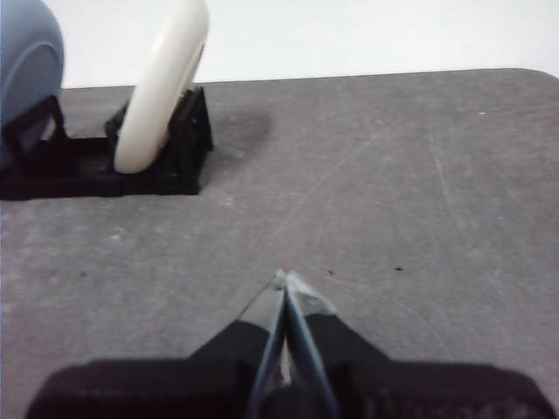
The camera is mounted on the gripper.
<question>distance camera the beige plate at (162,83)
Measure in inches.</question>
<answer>13 inches.</answer>
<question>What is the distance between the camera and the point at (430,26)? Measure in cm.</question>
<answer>70 centimeters.</answer>
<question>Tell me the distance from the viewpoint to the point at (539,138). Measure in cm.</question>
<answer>48 centimeters.</answer>
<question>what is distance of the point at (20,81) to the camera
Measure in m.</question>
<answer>0.38 meters.</answer>
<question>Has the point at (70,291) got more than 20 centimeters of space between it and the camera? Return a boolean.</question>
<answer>True</answer>
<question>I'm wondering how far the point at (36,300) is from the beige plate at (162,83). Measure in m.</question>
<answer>0.19 meters.</answer>
